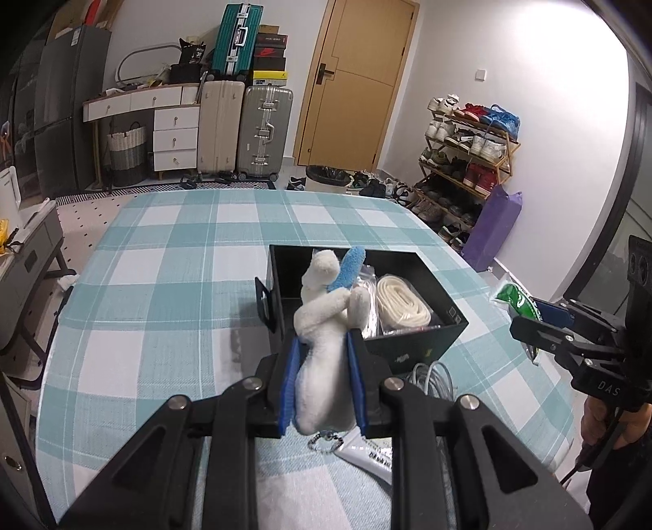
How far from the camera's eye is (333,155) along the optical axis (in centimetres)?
234.8

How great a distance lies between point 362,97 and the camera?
1989 millimetres

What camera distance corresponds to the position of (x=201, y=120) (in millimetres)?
1343

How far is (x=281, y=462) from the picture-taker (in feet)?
0.486

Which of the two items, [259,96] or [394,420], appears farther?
[259,96]

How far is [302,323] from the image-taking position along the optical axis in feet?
0.379

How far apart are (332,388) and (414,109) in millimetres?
2614

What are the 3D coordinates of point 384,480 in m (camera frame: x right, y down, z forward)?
(0.049, 0.170, 0.146)

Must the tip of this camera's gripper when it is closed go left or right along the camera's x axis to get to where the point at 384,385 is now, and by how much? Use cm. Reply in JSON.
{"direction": "right", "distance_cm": 2.1}

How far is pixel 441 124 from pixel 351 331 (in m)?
1.824

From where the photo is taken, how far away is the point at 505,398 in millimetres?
223

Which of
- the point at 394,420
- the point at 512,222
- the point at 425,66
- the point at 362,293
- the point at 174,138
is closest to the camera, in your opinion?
the point at 394,420

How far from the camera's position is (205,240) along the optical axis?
34.7 cm

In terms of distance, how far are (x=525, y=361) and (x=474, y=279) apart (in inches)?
7.82

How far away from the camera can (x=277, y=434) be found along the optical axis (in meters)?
0.066

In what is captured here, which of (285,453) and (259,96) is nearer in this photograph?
(285,453)

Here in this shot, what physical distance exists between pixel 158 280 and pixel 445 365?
1.188 ft

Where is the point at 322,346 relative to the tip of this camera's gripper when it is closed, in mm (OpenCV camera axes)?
(-1, -1, -22)

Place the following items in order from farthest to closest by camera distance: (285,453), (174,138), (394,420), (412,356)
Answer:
(174,138) > (412,356) > (285,453) > (394,420)

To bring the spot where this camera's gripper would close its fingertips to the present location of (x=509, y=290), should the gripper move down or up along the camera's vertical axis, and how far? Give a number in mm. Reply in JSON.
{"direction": "up", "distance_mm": 20}

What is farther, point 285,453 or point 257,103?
point 257,103

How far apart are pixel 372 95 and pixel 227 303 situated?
8.356ft

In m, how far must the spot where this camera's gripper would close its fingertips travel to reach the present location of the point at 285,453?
0.113

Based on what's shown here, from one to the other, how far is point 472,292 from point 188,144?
186.5 centimetres

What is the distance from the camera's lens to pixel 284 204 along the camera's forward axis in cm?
49.7

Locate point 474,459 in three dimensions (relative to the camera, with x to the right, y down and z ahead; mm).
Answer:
(39, 49, 42)

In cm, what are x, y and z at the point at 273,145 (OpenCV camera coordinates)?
(-37.7, -91.9, 163.6)
